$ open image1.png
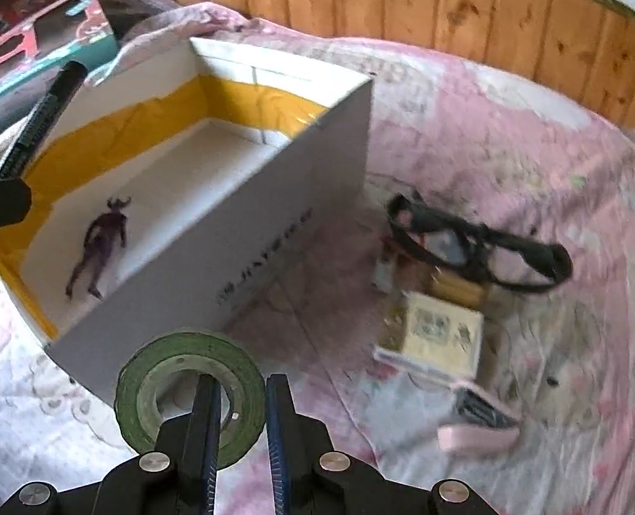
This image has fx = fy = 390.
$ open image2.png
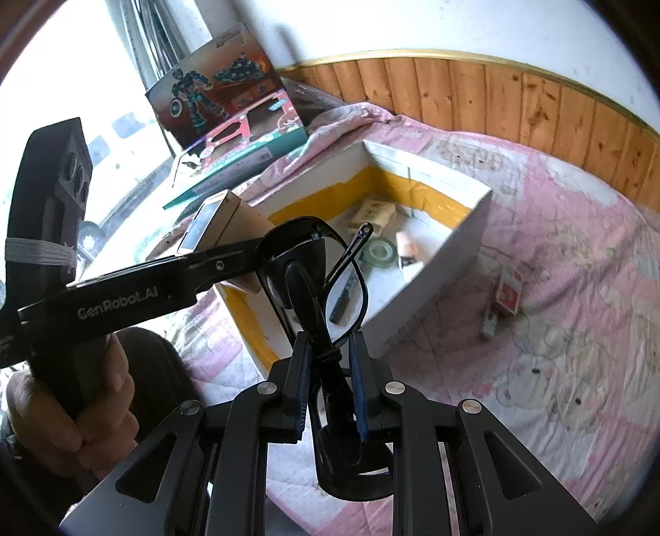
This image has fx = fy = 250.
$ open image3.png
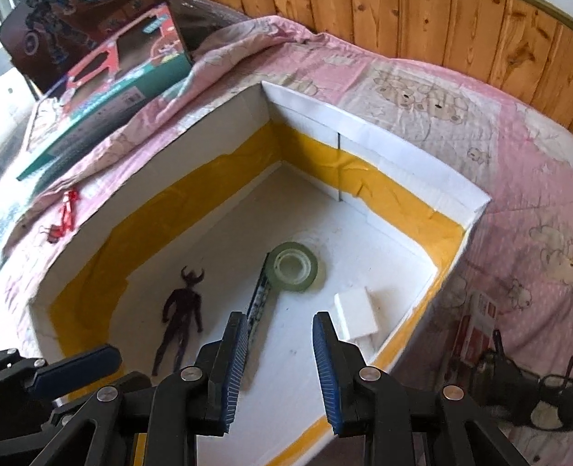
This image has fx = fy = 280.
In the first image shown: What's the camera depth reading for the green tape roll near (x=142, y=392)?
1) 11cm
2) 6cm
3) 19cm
1
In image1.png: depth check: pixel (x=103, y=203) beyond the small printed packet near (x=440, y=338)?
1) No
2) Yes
2
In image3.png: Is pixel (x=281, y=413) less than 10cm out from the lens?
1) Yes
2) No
2
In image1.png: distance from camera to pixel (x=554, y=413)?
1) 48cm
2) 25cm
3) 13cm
2
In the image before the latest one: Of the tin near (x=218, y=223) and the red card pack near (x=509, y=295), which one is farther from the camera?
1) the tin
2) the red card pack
2
